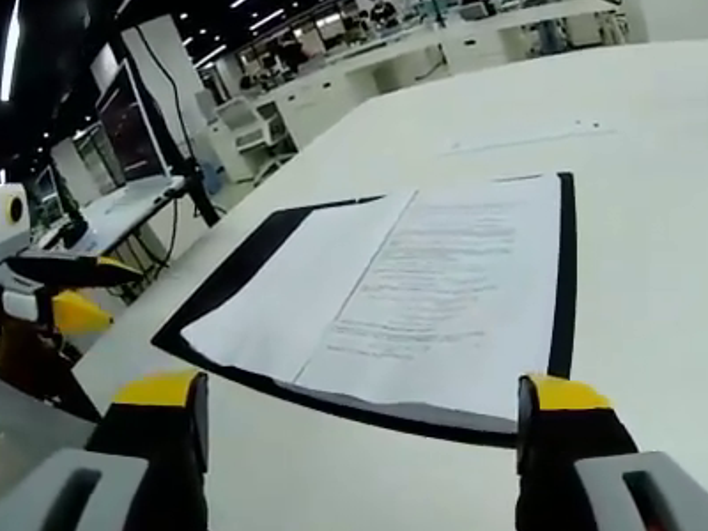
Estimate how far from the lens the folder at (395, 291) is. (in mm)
335 millimetres
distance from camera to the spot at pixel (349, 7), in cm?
495 centimetres
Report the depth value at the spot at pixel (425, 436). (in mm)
222 millimetres
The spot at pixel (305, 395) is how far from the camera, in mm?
291 millimetres
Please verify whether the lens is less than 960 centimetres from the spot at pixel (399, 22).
yes
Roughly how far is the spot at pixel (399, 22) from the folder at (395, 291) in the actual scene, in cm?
571 centimetres
